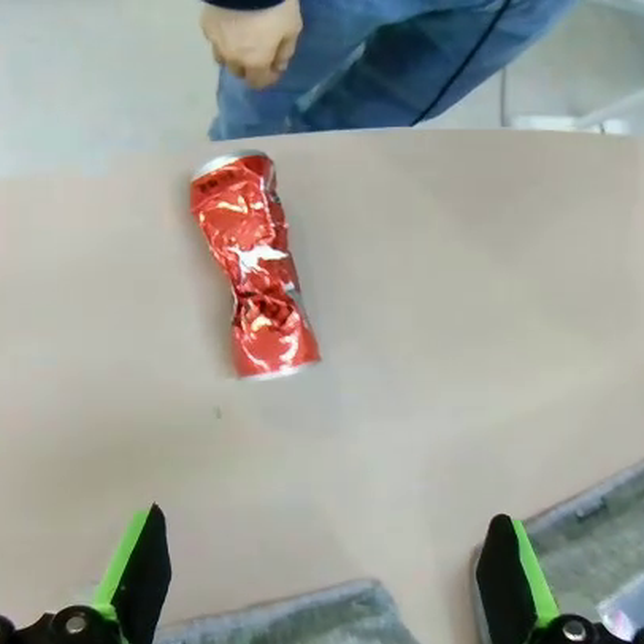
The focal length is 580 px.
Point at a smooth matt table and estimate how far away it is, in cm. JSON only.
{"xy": [492, 348], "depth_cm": 39.9}
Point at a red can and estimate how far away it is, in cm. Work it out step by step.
Pixel: (254, 267)
Endpoints: (224, 157), (277, 375)
Span in the image = √((277 − 224)² + (375 − 157)²) = 224 px
Real span ≈ 12.8 cm
Distance from the camera = focal length × real span ÷ span in the image = 580 × 12.8 ÷ 224 = 33.1 cm
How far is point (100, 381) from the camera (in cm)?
34.3
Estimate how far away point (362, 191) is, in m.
0.374
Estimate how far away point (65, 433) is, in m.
0.340
